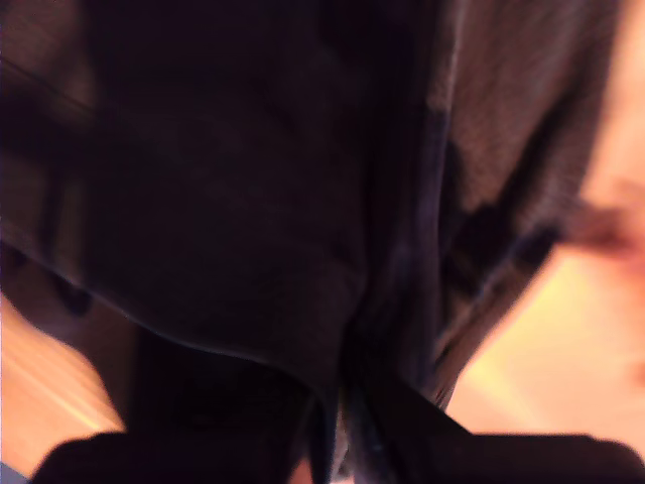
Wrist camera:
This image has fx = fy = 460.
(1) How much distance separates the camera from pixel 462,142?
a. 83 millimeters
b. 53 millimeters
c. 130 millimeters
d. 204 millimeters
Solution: c. 130 millimeters
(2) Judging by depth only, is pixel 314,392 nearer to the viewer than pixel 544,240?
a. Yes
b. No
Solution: a. Yes
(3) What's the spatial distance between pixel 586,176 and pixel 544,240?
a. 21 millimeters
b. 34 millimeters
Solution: a. 21 millimeters
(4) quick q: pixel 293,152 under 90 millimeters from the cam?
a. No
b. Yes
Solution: a. No
